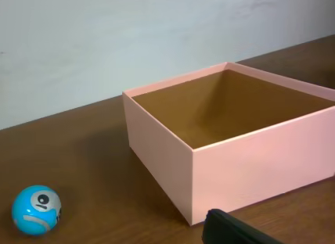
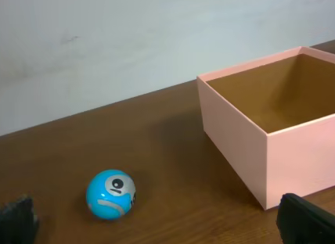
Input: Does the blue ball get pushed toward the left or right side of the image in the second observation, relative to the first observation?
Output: Right
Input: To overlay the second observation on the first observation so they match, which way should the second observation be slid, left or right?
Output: Left
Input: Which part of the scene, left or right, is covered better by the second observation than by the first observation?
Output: Left
